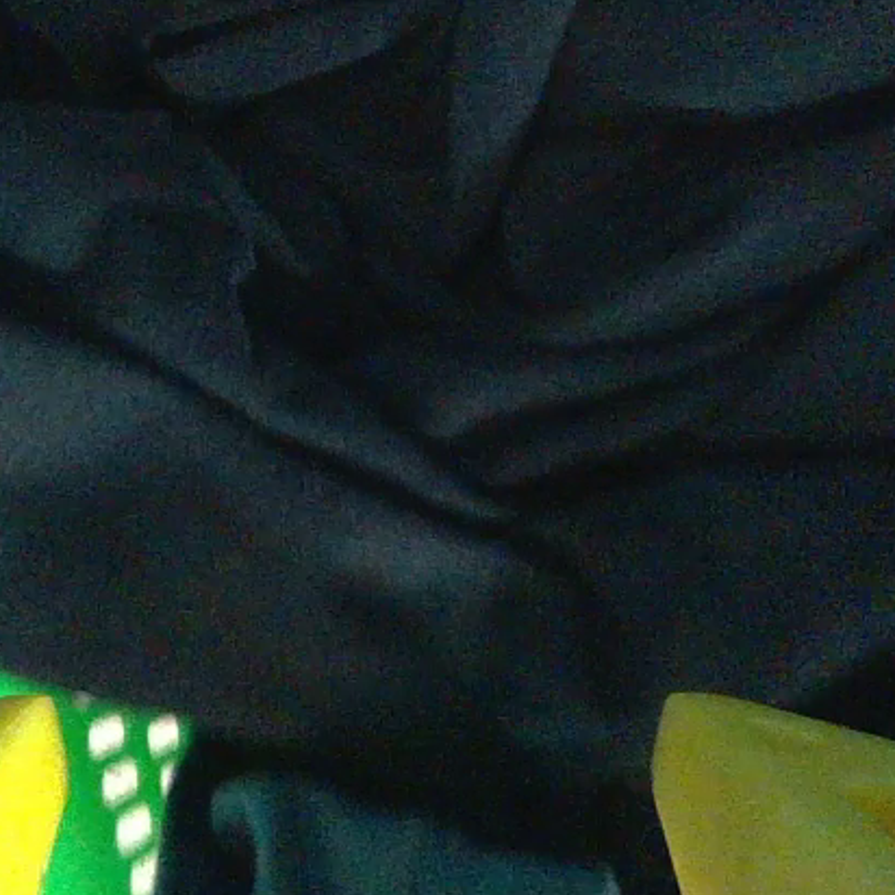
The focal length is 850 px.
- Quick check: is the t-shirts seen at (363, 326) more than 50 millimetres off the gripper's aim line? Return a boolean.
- False
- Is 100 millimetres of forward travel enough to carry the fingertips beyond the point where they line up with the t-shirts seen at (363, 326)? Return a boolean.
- True
